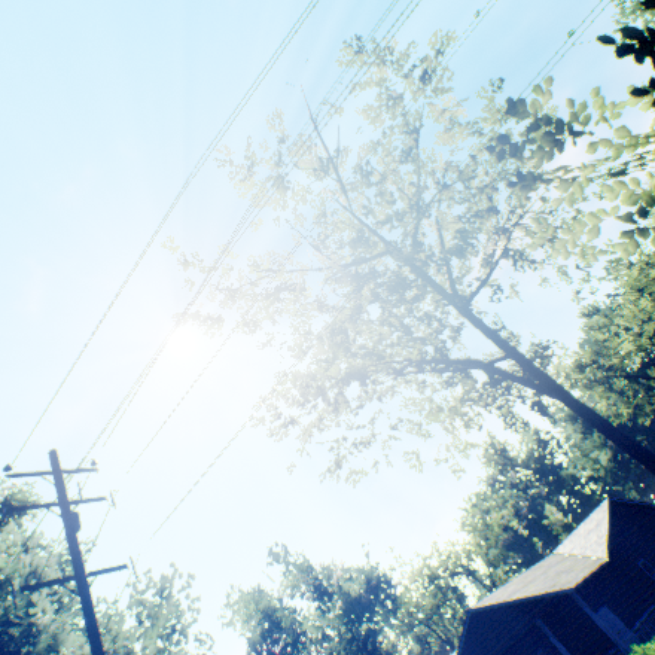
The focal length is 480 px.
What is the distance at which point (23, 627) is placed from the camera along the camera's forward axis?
16.5m

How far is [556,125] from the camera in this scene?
254cm

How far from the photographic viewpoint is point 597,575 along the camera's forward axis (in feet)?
92.8

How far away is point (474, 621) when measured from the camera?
27.8 metres

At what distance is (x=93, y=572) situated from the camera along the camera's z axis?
946cm

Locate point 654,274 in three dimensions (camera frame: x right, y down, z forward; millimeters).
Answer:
(28029, -4980, 44435)

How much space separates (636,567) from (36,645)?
29154mm

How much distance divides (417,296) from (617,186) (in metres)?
18.1

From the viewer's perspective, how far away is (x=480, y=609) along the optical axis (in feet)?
88.5

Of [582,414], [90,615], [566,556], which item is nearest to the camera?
[90,615]

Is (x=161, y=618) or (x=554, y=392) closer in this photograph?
(x=554, y=392)

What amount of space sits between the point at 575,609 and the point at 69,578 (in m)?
29.2

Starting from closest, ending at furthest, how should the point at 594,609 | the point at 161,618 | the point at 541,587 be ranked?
the point at 161,618 < the point at 541,587 < the point at 594,609

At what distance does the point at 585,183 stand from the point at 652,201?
0.31 metres

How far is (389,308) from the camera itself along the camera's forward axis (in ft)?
69.0

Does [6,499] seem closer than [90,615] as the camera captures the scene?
No

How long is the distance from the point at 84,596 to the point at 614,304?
220 ft

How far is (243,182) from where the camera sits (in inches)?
626

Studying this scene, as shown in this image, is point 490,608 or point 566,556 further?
point 566,556

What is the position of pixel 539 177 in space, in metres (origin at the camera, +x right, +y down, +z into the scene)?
(1.12, -0.83, 2.64)

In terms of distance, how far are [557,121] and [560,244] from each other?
646mm

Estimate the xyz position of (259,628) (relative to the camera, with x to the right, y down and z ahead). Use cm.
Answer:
(-1156, 4765, 7926)

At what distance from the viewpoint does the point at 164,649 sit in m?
23.4
